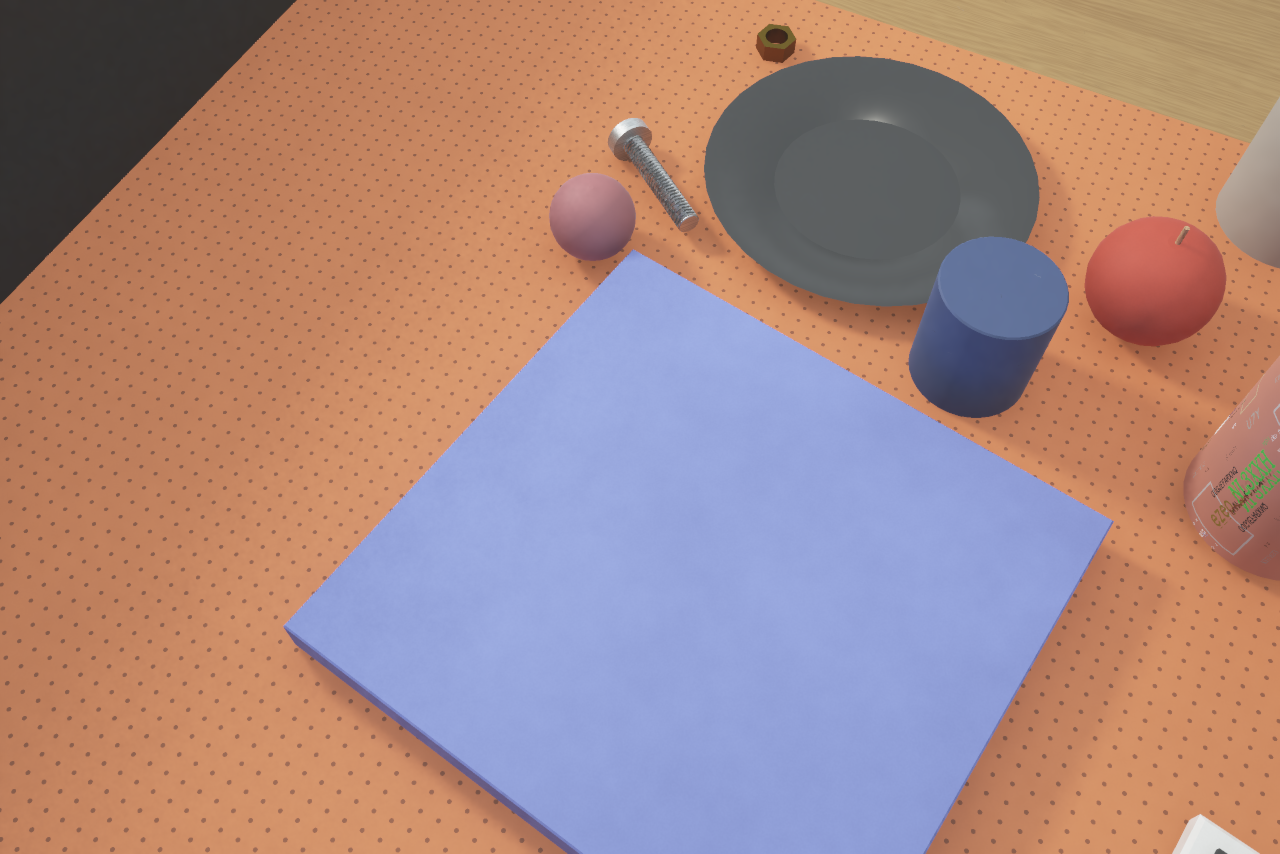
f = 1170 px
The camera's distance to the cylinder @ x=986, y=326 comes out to 49 centimetres.
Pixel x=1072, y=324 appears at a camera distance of 57 centimetres.
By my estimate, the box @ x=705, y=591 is 48 centimetres from the camera.
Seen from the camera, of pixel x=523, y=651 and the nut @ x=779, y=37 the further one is the nut @ x=779, y=37.
